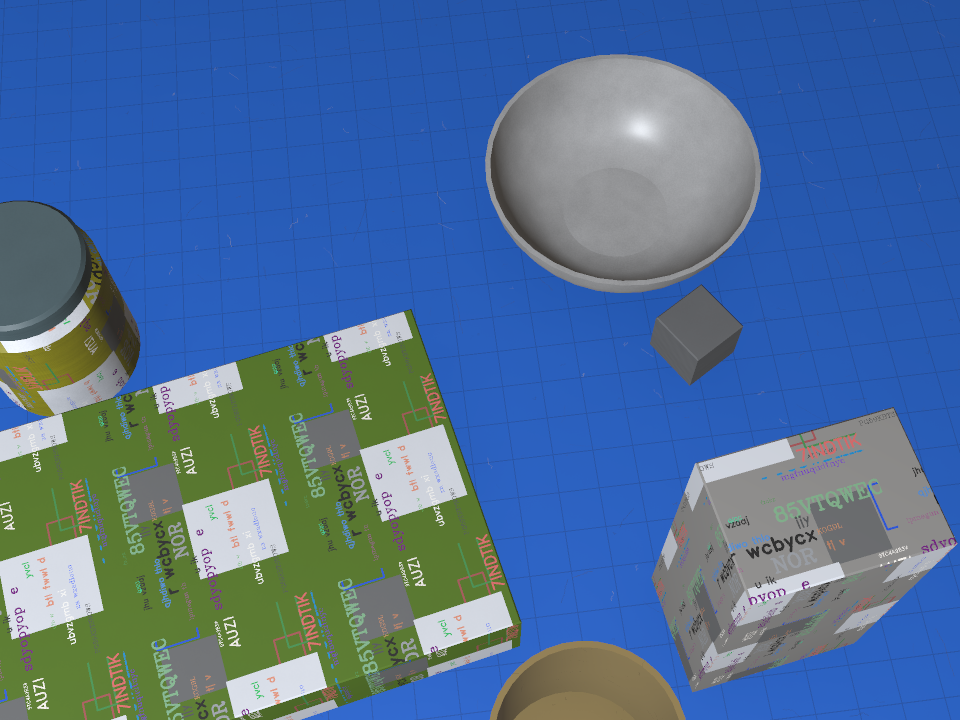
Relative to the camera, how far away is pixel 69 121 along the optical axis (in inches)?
33.56

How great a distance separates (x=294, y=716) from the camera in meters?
0.68

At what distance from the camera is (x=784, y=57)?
86.9cm

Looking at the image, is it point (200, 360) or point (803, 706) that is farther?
point (200, 360)

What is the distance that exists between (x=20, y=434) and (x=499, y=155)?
0.31 meters

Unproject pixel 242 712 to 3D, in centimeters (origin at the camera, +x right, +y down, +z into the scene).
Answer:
(-11.5, 17.0, 64.0)

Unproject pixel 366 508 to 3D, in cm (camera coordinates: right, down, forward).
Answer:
(-5.9, 7.7, 68.4)

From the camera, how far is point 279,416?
0.71 metres

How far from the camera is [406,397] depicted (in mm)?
711

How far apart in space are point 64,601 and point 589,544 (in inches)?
10.89

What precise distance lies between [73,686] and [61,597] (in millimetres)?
46

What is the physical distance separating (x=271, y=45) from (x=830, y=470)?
498mm

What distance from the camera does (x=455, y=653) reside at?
670 mm

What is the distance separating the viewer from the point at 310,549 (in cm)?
67.5

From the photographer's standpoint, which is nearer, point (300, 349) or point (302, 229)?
point (300, 349)

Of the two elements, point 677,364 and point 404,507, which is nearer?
point 404,507

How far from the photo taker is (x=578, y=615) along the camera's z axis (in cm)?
71.1
